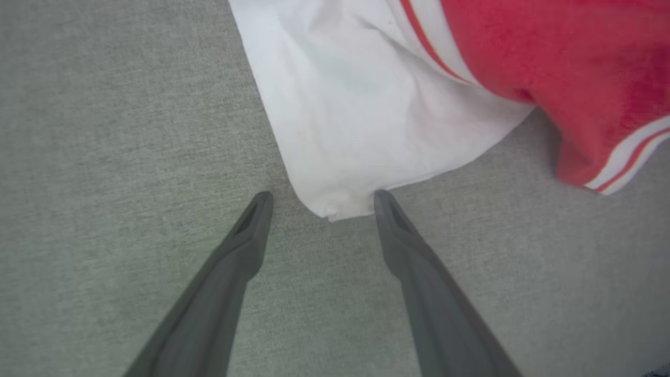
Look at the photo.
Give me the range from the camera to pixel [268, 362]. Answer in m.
Pixel [268, 362] sits about 0.113 metres away.
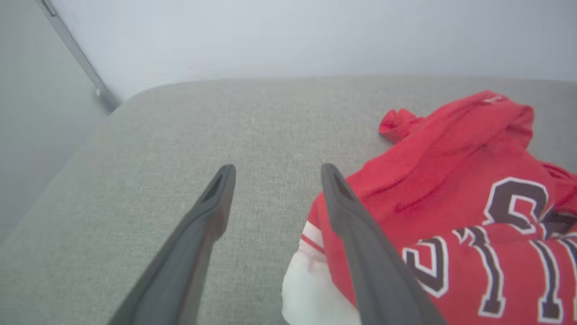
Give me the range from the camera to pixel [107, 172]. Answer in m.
Pixel [107, 172] sits about 0.250 metres away.
